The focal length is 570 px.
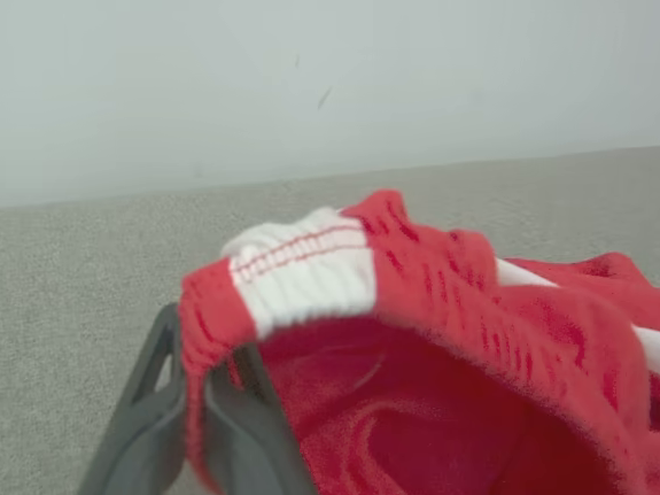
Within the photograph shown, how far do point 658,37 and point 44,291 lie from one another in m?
0.705

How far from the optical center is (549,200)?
0.408 meters

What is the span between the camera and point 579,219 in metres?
0.387

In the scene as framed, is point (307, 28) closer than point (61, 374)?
No

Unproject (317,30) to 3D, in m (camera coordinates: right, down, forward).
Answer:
(-0.013, -0.189, 0.501)

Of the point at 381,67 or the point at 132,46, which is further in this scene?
the point at 381,67

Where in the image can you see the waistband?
(305, 272)

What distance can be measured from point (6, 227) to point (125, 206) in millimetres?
71

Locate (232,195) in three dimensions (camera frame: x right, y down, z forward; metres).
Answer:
(-0.061, -0.033, 0.350)

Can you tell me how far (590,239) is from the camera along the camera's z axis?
36.7cm

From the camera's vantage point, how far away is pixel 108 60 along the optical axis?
1.396ft

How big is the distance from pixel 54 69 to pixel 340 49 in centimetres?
25.2

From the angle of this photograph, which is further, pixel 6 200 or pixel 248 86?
pixel 248 86

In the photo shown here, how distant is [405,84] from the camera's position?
575 millimetres

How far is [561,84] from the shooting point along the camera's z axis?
0.671m

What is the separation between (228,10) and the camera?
454mm

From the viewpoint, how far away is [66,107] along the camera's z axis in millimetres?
427

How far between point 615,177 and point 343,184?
20.9cm
